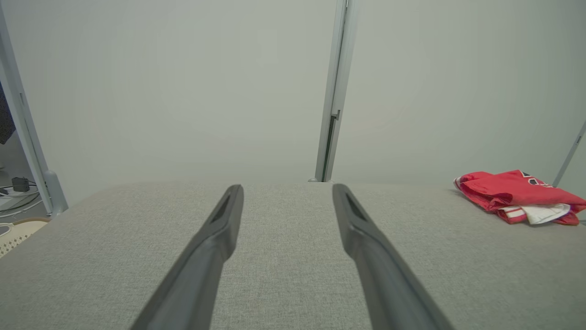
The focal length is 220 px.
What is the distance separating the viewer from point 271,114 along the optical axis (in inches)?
29.88

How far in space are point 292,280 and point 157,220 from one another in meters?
0.234

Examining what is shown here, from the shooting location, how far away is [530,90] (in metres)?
0.745

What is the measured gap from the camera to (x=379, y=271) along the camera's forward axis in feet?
0.206

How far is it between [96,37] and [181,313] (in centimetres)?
92.2

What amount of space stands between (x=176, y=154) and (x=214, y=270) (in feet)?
2.709

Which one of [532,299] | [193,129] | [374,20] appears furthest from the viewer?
[193,129]

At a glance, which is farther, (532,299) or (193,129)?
(193,129)

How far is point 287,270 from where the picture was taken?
26.6 centimetres

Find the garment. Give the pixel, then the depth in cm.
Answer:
(517, 195), 40.8 cm

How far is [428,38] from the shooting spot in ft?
2.232

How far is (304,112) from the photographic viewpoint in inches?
30.10

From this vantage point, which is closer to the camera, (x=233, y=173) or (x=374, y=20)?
(x=374, y=20)

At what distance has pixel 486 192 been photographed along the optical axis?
460 millimetres

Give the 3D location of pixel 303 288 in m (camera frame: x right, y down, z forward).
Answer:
(0.010, 0.124, 0.246)

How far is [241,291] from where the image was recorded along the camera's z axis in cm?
23.7

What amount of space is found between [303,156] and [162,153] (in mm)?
506

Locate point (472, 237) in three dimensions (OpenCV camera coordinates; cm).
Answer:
(28.6, 9.9, 35.0)
